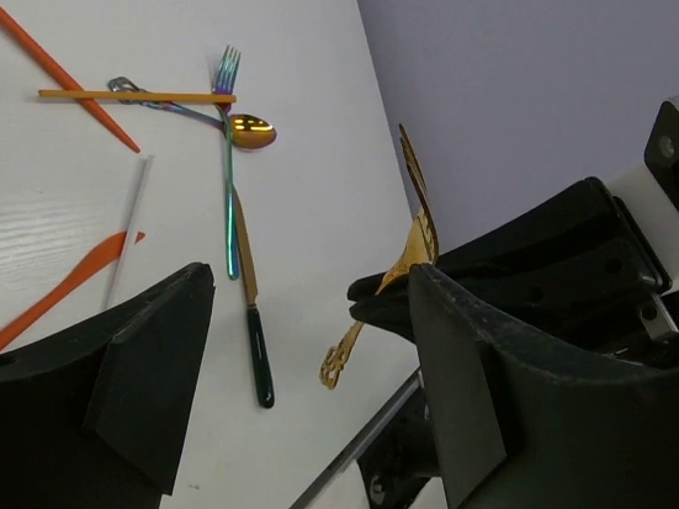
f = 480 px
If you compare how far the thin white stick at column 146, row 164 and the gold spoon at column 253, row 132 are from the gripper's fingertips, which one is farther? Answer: gold spoon
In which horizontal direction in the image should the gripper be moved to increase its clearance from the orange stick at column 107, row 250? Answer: right
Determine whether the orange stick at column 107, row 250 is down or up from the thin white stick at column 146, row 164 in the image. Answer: down
